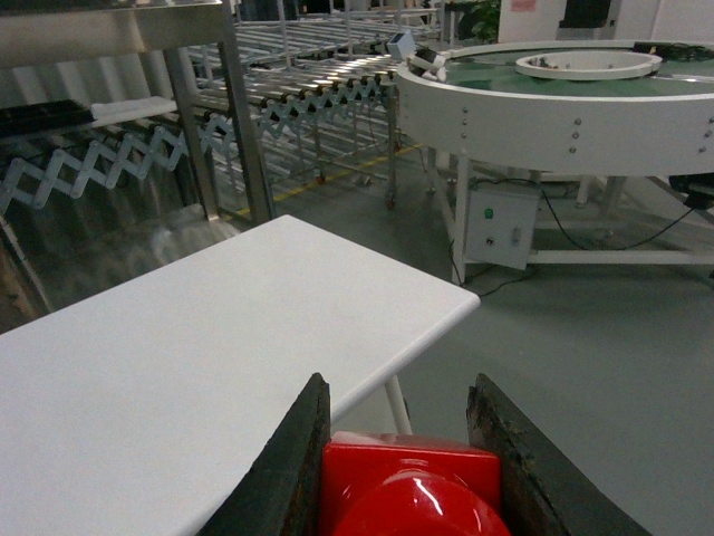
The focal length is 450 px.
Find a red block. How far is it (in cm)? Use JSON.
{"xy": [391, 485], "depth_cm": 7.0}
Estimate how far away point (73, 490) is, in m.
0.44
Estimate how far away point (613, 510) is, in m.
0.06
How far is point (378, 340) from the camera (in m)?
0.60
